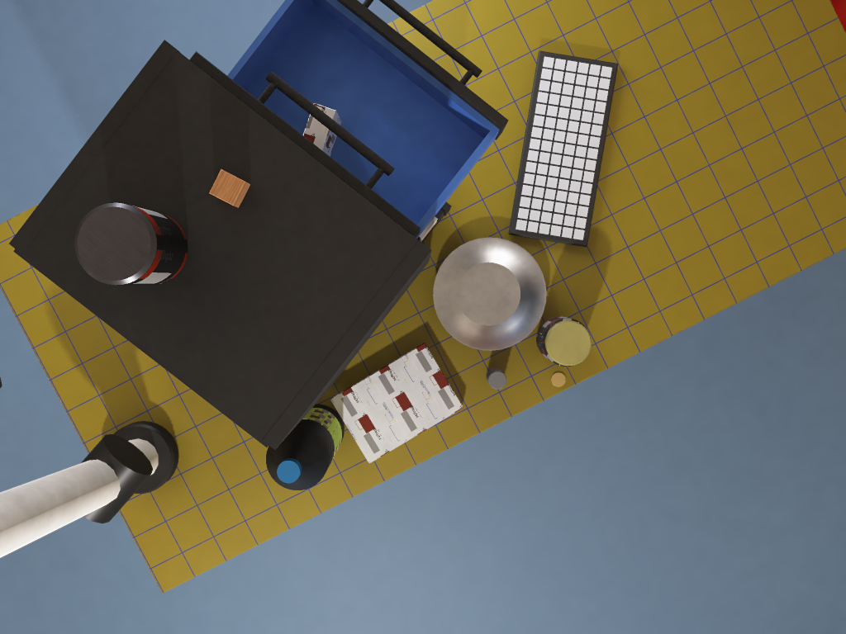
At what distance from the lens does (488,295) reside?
55.45 inches

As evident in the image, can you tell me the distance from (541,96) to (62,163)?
1.261 metres

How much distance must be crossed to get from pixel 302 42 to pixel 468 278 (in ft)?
1.625

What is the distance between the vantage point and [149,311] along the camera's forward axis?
876 millimetres

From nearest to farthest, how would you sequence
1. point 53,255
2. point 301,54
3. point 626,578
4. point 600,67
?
point 53,255 → point 301,54 → point 600,67 → point 626,578

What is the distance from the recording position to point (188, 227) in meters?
0.872

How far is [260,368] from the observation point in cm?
87.8

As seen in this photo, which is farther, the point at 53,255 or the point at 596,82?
the point at 596,82

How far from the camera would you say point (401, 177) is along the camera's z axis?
3.524 feet

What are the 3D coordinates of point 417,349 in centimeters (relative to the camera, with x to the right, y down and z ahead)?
(-0.9, 5.3, 139.0)

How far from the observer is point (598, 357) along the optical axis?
4.648ft

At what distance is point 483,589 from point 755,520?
689 millimetres

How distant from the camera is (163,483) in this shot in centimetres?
139.3

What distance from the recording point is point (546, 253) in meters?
1.410

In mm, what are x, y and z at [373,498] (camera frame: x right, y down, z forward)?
(-121, 445, 2094)

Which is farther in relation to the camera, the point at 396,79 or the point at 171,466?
the point at 171,466

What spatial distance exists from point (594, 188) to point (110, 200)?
79.8cm
